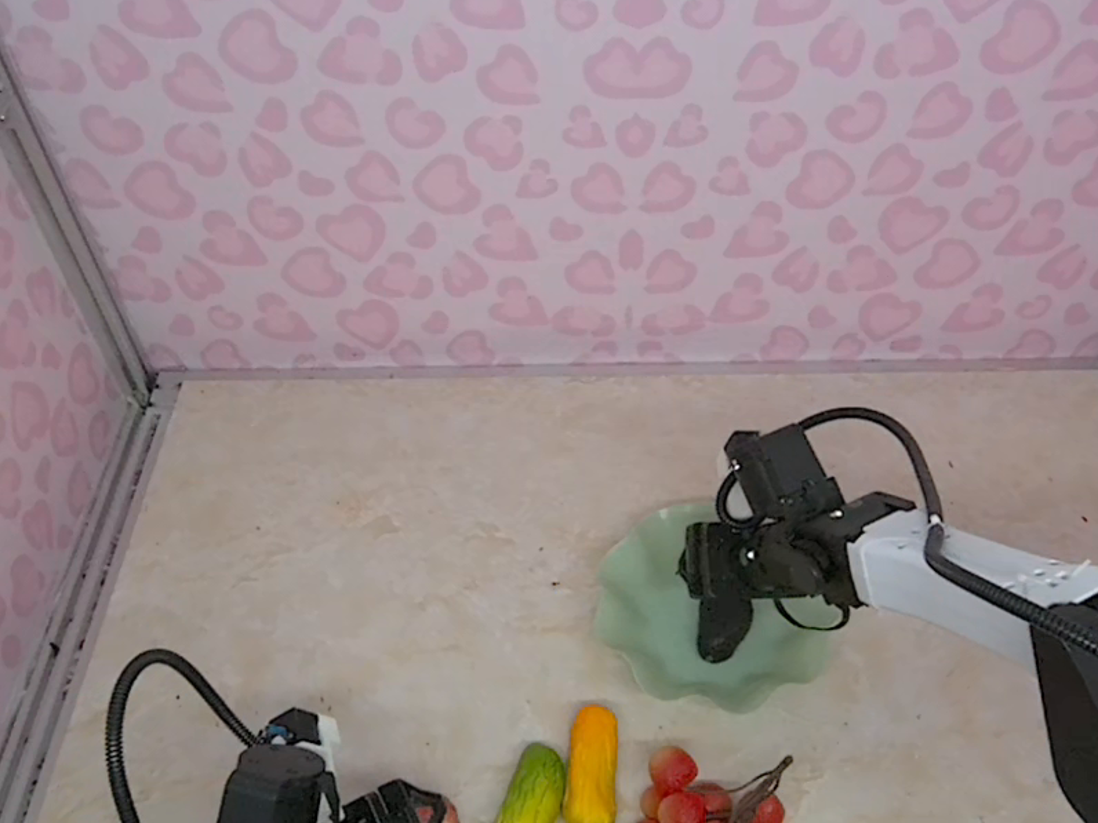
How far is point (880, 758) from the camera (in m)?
0.932
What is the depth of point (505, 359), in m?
1.266
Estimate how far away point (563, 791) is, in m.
0.879
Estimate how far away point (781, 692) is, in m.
0.966
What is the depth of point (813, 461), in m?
0.797
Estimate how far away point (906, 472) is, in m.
1.142
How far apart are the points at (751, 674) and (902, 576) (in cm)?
31.7
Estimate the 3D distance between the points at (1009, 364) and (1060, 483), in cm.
19.9
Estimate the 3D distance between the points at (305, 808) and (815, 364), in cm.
83.0
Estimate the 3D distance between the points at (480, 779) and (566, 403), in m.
0.466
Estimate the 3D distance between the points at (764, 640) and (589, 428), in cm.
33.4
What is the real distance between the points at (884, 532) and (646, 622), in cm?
35.7
